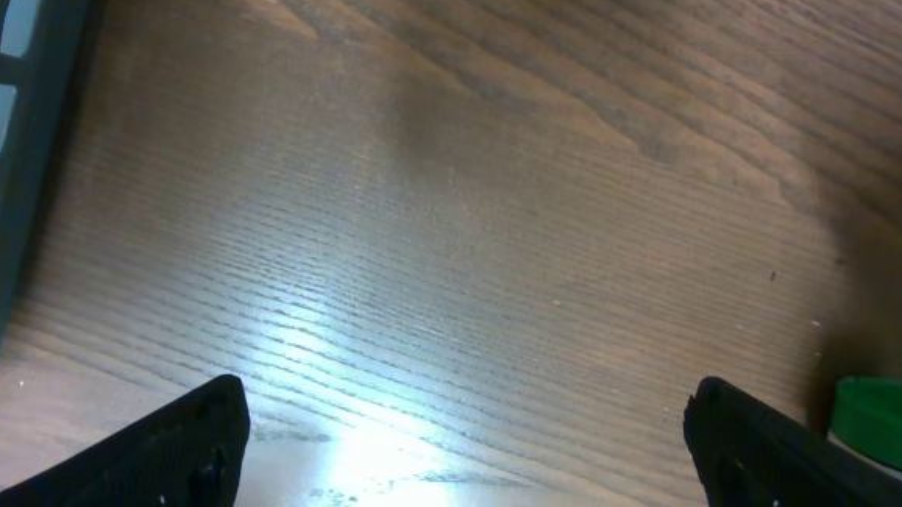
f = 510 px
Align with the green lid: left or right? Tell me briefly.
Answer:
Right, that's it.
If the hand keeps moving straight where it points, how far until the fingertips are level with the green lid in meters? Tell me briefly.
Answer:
0.09 m from the fingertips.
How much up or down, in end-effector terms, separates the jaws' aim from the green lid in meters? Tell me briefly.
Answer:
Around 0.10 m down, I think.
